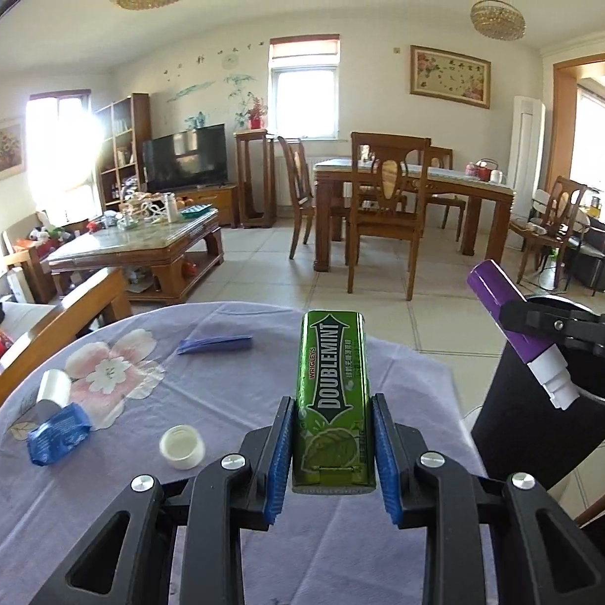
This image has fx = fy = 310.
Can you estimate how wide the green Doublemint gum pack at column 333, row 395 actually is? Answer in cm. ~2.6 cm.
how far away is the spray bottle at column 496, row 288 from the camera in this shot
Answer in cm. ~16.3 cm.
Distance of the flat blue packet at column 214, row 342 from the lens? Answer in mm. ~329 mm.
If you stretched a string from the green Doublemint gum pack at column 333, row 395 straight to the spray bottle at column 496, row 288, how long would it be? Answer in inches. ~4.9 in.
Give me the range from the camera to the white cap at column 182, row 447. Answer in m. ~0.211 m.
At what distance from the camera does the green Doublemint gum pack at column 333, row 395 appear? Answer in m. ~0.102 m.
